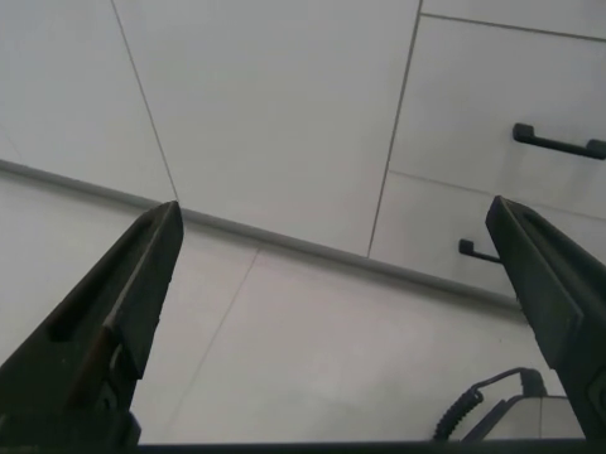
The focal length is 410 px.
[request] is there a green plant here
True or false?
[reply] false
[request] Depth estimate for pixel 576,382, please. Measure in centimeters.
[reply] 8.8
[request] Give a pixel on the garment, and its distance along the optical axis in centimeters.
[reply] can't see any garment
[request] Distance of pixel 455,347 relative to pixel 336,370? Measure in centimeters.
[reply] 23.0
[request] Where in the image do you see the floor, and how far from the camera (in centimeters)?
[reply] 282,341, 77.1 cm
